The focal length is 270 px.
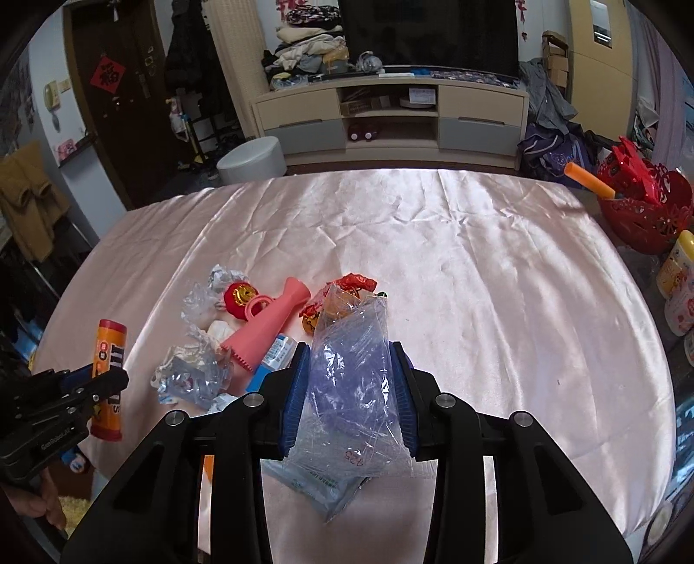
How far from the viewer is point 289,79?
1.203 metres

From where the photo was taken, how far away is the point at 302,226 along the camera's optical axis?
0.336 meters

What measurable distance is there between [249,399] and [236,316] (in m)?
0.176

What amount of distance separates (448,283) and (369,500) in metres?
0.198

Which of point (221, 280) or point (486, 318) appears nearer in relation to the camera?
point (486, 318)

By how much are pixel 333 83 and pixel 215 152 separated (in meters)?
1.173

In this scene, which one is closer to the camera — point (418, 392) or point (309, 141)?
point (418, 392)

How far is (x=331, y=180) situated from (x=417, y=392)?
0.395m

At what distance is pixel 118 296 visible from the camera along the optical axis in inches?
12.08

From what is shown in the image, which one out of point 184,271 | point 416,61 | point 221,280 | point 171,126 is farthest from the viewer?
point 171,126

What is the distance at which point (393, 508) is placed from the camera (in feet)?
0.415

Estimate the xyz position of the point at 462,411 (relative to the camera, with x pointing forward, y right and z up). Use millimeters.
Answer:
(67, 34, -37)

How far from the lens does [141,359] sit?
22.6cm

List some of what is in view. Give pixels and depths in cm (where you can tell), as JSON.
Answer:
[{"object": "clear bag", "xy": [356, 369]}, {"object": "pink cone", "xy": [271, 330], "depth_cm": 21.1}]

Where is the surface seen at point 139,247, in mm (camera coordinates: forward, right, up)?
(392, -394, 73)

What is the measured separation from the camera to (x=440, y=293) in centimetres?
23.6

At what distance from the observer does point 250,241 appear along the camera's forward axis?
0.332m

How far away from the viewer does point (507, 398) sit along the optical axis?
0.160 meters
